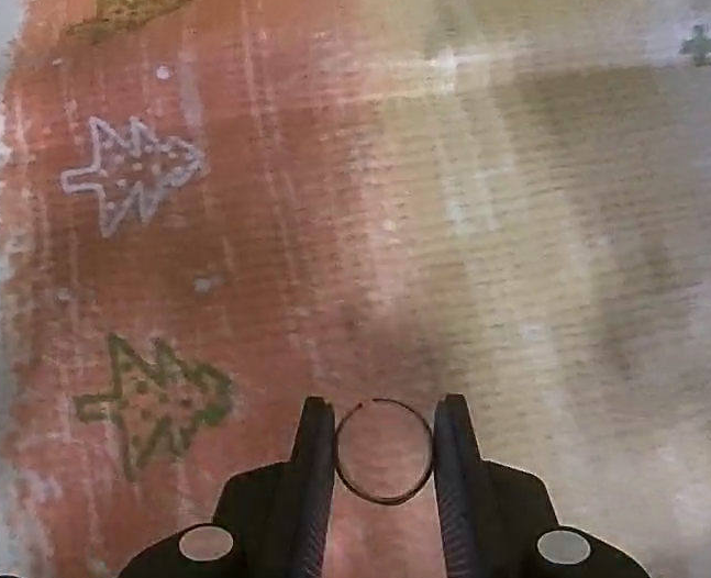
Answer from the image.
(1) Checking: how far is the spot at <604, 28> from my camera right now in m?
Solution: 0.203
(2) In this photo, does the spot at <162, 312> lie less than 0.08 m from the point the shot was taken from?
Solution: No
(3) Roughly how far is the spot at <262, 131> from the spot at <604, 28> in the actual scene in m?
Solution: 0.119
